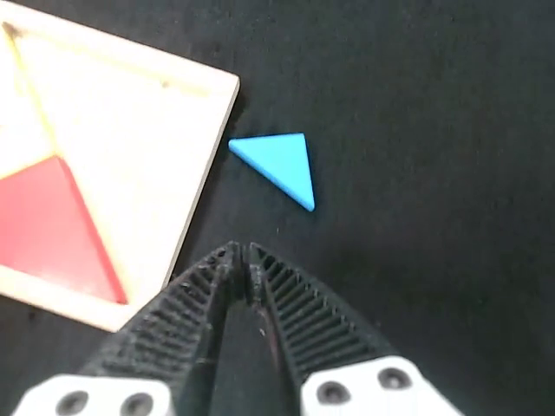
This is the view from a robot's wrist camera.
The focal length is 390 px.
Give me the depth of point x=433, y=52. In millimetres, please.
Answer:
about 199 mm
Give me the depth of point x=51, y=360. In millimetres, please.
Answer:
about 159 mm
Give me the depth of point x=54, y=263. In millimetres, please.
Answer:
about 162 mm
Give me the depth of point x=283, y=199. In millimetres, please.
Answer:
about 178 mm
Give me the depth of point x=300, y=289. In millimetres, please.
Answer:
about 108 mm
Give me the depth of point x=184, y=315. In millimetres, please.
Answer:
about 97 mm
